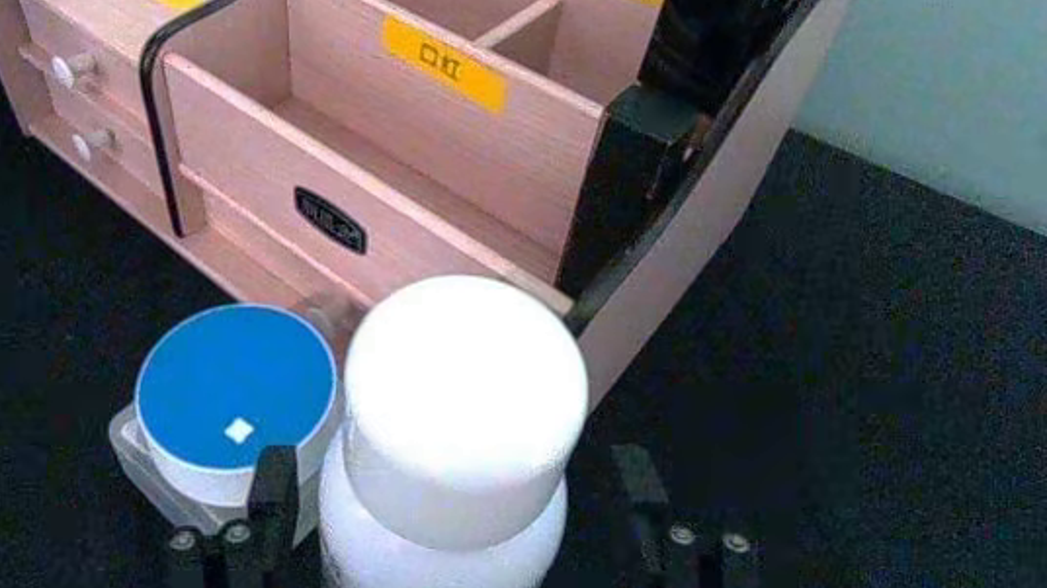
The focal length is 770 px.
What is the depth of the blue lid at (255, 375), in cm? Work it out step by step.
True span ≈ 5.1 cm
Endpoints: (146, 428), (325, 342)
Apparent span = √((325 - 146)² + (428 - 342)²) = 199 px
Distance from the camera = focal length · true span / apparent span = 770 · 5.1 / 199 = 19.7 cm
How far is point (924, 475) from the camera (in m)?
0.263
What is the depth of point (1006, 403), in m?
0.286
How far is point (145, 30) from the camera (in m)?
0.274
